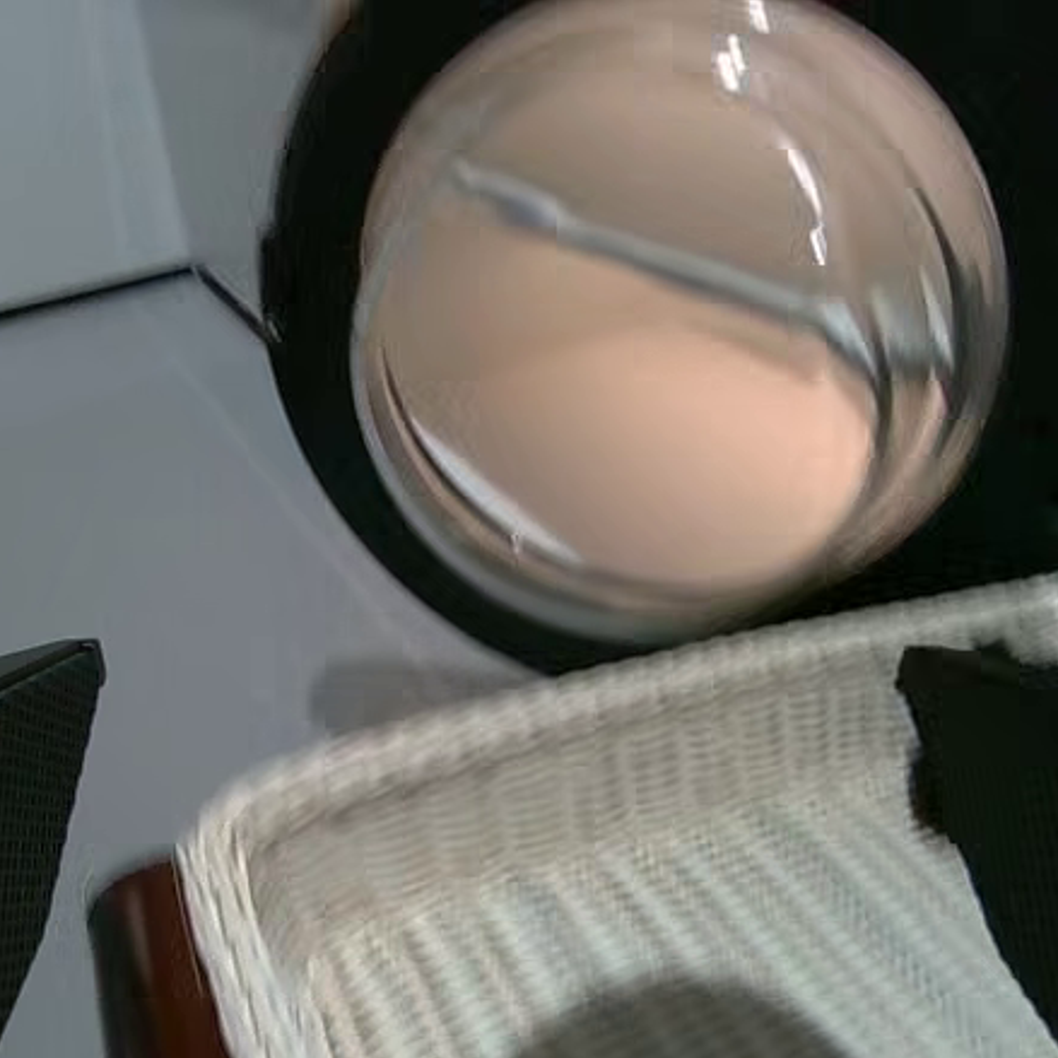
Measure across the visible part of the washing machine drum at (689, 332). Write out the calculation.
Actual span ≈ 33.7 cm
Endpoints: (271, 332), (1003, 332)
Apparent span = 1003 − 271 = 732 px
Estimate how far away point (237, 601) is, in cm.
97.6
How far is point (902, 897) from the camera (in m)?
0.326
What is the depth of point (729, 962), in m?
0.303
